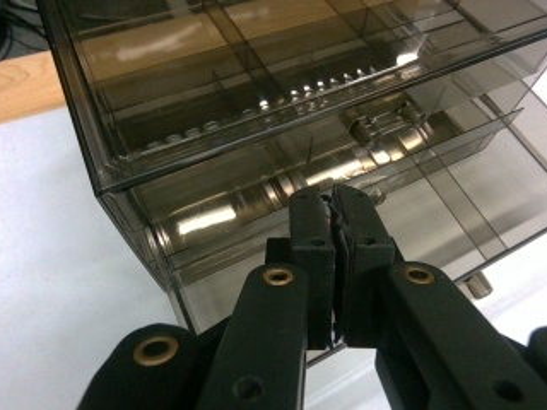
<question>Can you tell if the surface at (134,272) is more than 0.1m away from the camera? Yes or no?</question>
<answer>Yes.</answer>
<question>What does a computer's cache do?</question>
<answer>It keeps frequently used data close at hand so it can be accessed faster.</answer>
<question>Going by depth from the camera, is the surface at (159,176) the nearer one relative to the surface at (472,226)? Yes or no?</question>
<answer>Yes.</answer>
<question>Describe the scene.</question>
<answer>A black two-fingered gripper reaches toward a smoky, see-through plastic drawer unit with shiny metallic-looking contents or parts inside. The unit rests on a white surface, with some brown wood visible behind it.</answer>
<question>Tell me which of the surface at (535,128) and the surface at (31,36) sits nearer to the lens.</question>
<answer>surface at (535,128)</answer>
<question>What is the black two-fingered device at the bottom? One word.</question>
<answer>Gripper</answer>
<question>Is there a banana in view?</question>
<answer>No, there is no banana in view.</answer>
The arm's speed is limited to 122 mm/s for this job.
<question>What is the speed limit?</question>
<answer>122 mm/s</answer>
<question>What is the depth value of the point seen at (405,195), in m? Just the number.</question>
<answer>0.242</answer>
